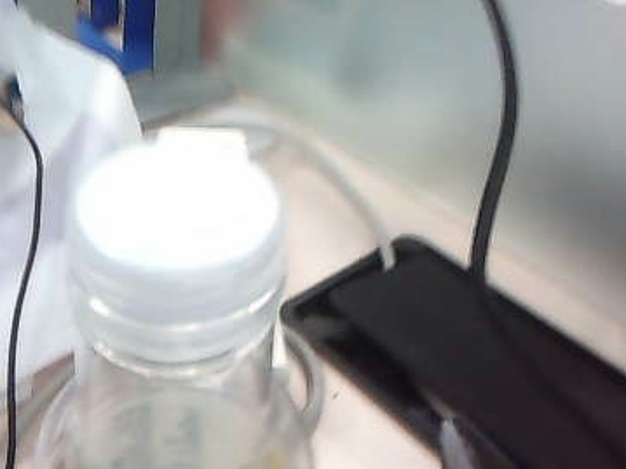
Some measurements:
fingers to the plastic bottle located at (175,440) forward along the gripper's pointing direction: 3.3 cm
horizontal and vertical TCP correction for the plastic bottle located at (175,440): 0.3 cm to the right and 4.7 cm down
